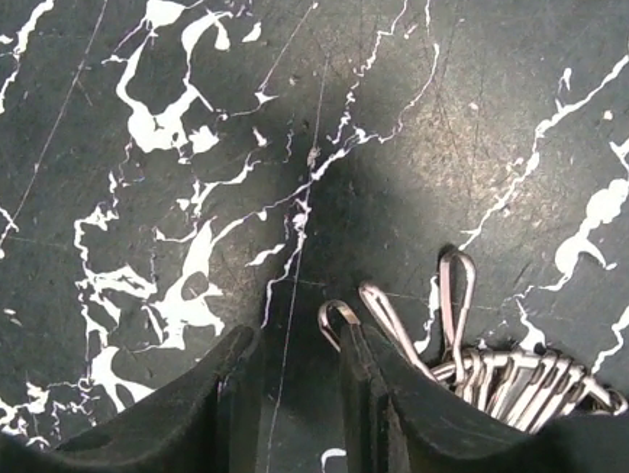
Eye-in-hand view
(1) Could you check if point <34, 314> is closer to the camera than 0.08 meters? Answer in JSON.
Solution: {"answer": false}
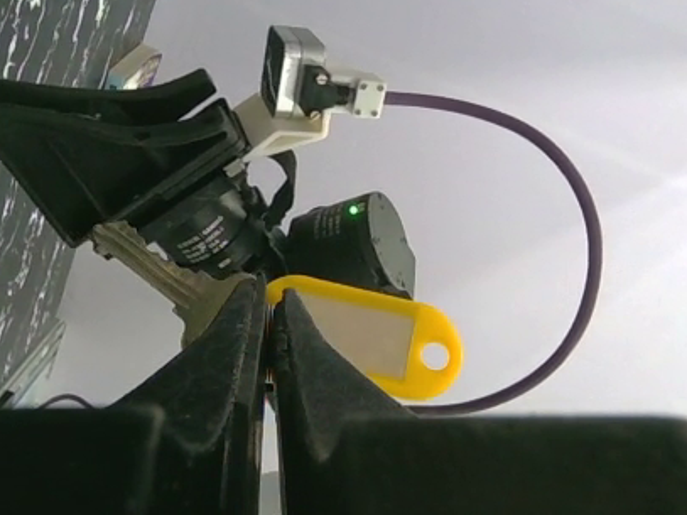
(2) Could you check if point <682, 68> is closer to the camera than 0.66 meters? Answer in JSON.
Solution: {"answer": false}
